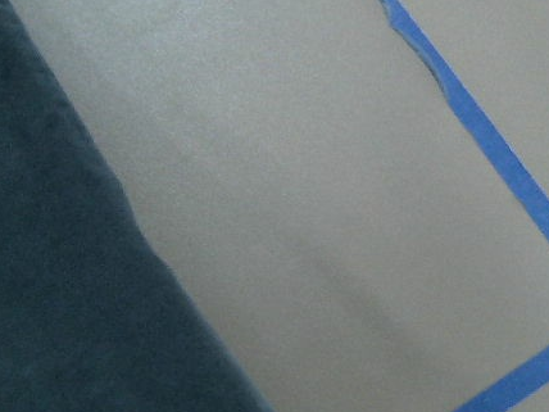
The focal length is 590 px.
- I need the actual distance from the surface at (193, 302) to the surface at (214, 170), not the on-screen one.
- 5.1 cm.
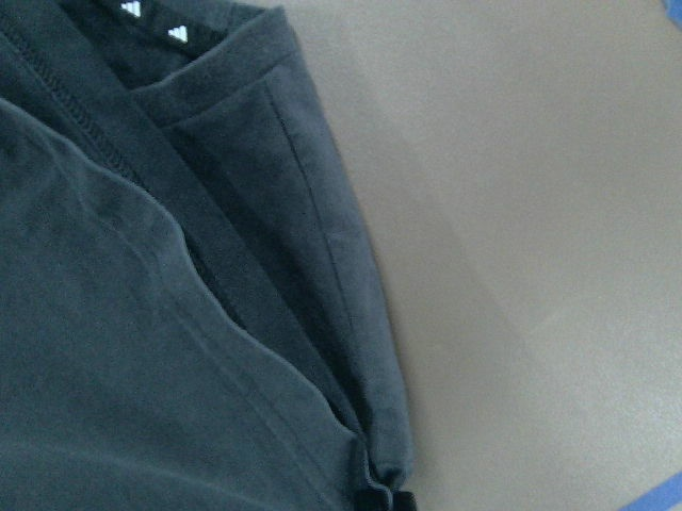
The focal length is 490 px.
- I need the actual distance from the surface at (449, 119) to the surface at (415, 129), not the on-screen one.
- 1.2 cm.
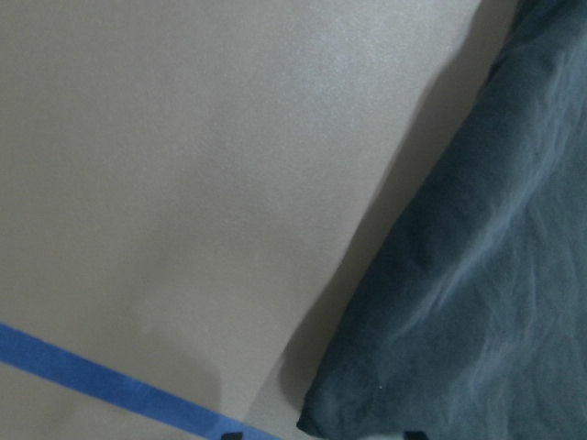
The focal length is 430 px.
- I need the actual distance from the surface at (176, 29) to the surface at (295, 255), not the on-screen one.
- 8.7 cm.
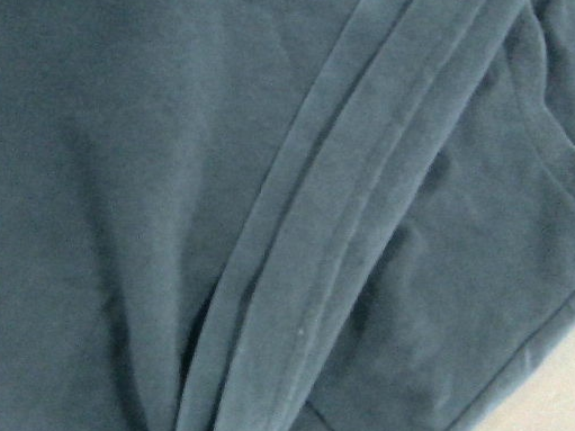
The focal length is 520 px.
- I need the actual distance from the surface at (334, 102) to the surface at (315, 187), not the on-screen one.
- 3.1 cm.
